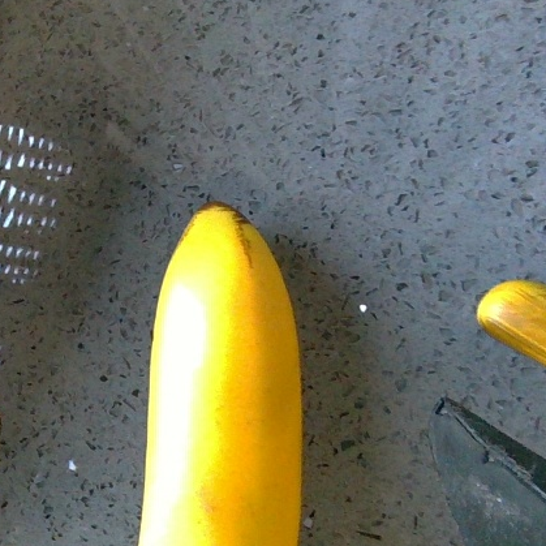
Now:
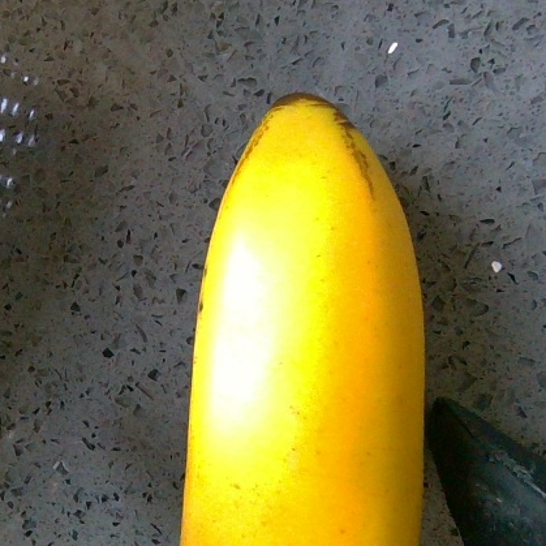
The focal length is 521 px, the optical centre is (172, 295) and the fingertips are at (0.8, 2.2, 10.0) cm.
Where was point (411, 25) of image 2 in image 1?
[297, 149]
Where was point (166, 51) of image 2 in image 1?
[139, 168]
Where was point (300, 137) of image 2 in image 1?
[211, 230]
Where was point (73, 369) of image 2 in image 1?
[79, 391]
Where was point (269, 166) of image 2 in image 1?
[191, 248]
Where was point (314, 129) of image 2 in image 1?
[219, 225]
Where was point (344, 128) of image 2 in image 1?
[238, 224]
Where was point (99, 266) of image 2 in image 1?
[97, 316]
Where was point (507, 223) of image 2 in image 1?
[368, 278]
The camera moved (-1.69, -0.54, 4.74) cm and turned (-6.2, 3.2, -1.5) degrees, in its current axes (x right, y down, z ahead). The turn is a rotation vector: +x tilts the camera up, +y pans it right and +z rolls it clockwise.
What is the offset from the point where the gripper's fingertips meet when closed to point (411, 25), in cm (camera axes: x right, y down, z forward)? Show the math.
In image 1: (297, 149)
Lens distortion: small
Corrected for the turn = (297, 149) rotated by (6.2, -3.2, 1.5) degrees = (275, 91)
Disparity in x = 275 − 411 = -136 px
Pixels from centre = 275 − 172 = 103 px
Depth = (focal length × move right − pixels from centre × move ahead) / disparity = (521 × (-1.69) − 103 × 4.74) / (-136) = (-880.49 − 488.22) / (-136) = -1368.71 / (-136) = 10.1 cm
Right of the camera = (x − centre x) × depth / focal length = (411 − 172) × 10.1 / 521 = 4.6 cm
Down from the camera = (y − centre y) × depth / focal length = (25 − 295) × 10.1 / 521 = -5.2 cm
From the fingertips = (right, down, depth) − fingertips = (4.6, -5.2, 10.1) − (0.8, 2.2, 10.0) = (3.8, -7.4, 0.1) cm
If I closed now, would that point be between the fingertips? no
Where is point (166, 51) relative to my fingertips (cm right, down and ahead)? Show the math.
In image 1: (139, 168)
Lens distortion: small
Corrected for the turn = (139, 168) rotated by (6.2, -3.2, 1.5) degrees = (112, 104)
Disparity in x = 112 − 166 = -54 px
Pixels from centre = 112 − 172 = -60 px
Depth = (focal length × move right − pixels from centre × move ahead) / disparity = (521 × (-1.69) − (-60) × 4.74) / (-54) = (-880.49 − (-284.4)) / (-54) = -596.09 / (-54) = 11.0 cm
Right of the camera = (x − centre x) × depth / focal length = (166 − 172) × 11.0 / 521 = -0.1 cm
Down from the camera = (y − centre y) × depth / focal length = (51 − 295) × 11.0 / 521 = -5.2 cm
From the fingertips = (right, down, depth) − fingertips = (-0.1, -5.2, 11.0) − (0.8, 2.2, 10.0) = (-0.9, -7.4, 1.0) cm
If I closed now, would that point be between the fingertips? no
